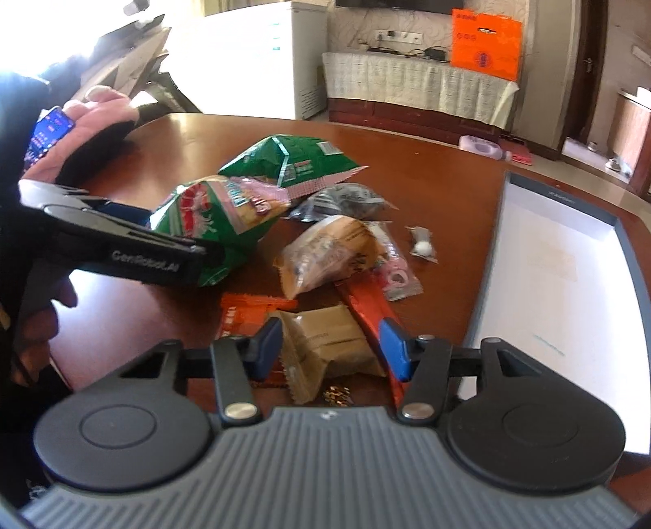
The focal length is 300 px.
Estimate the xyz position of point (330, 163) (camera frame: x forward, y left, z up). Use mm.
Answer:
(302, -1, 88)

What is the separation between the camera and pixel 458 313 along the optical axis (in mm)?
210

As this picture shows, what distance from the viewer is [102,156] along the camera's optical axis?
49.9 centimetres

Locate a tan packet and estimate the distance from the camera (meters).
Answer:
[330,342], 0.163 meters

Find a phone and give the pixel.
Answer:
[49,130]

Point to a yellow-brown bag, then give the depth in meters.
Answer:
(326,252), 0.209 meters

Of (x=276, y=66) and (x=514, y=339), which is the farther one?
(x=276, y=66)

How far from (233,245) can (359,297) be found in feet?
0.337

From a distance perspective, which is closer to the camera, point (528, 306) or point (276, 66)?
point (528, 306)

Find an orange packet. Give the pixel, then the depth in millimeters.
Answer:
(252, 309), 193 millimeters

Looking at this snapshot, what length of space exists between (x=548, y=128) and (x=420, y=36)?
112.7 centimetres

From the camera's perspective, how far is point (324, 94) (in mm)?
2081

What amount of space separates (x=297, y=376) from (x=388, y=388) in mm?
56

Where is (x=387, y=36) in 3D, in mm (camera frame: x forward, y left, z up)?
(1766, -418, 1544)

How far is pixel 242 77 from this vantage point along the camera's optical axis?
1761mm

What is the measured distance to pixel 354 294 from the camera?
21.7 centimetres

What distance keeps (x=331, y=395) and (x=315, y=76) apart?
2.158 meters

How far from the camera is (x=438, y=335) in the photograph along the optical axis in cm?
19.6

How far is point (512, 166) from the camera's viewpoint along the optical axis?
42.4cm

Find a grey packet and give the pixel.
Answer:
(346,200)

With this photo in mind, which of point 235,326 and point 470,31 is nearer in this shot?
point 235,326

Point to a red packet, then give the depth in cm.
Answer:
[366,305], 20.6 cm

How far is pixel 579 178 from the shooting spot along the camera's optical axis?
153.6 cm
